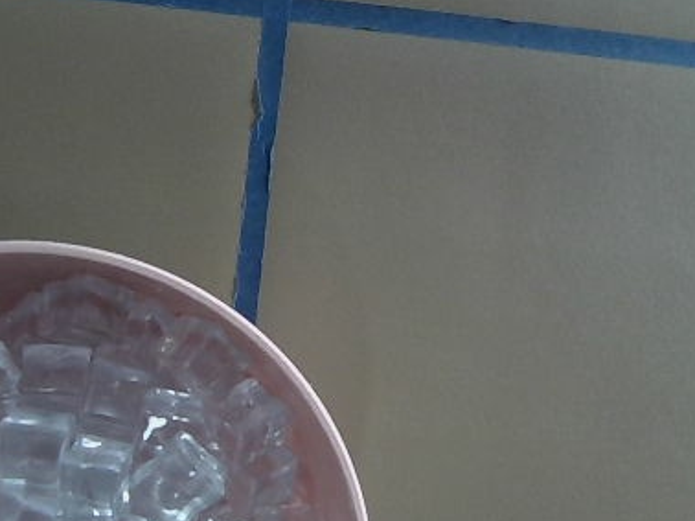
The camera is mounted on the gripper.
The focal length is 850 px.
- What is the distance between the camera and point (89, 172)?
A. 33.8 cm B. 72.0 cm
- A
- So how far away from us is point (0, 512) in this picture?
A. 15.0 cm B. 50.5 cm C. 27.5 cm
- C
- Need depth of point (449, 319) from the camera.
A. 16.3 cm B. 34.7 cm
- B
- Depth estimate for point (265, 278), please.
A. 34.3 cm B. 16.4 cm
- A
- Checking: how far is point (72, 138) from my camera right now?
A. 33.7 cm B. 78.8 cm C. 51.5 cm
- A
